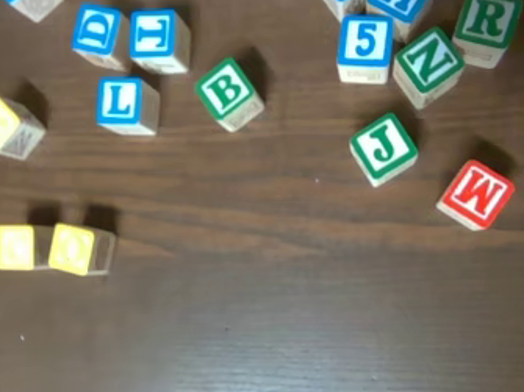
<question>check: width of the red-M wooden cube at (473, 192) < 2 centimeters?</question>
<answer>no</answer>
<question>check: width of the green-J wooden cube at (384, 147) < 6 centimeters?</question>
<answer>yes</answer>
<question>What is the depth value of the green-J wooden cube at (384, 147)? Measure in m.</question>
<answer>about 0.296 meters</answer>
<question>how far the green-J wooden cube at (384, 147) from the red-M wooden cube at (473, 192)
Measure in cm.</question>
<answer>about 5.7 centimeters</answer>
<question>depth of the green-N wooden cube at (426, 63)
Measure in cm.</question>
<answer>about 28.9 centimeters</answer>
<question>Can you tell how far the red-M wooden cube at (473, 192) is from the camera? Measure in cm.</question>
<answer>about 28.7 centimeters</answer>
